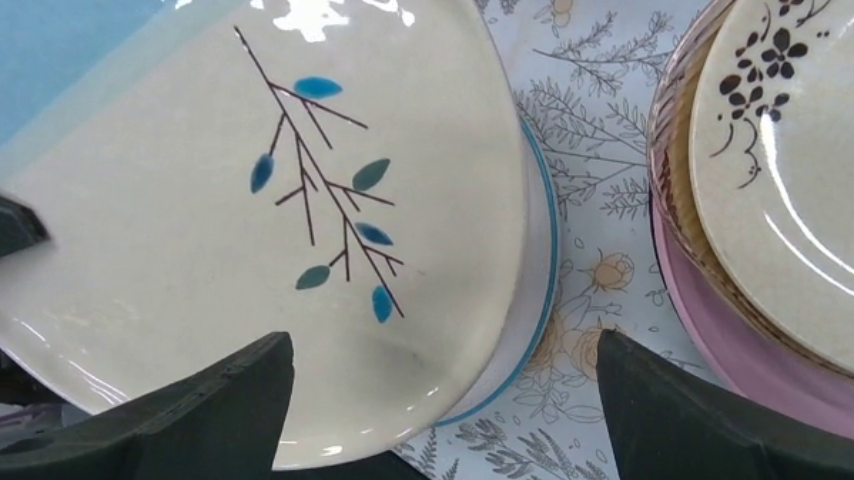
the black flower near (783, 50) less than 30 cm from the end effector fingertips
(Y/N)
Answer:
Y.
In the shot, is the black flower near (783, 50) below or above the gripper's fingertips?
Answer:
Above.
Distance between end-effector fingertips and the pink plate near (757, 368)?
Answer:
Approx. 11.5 cm.
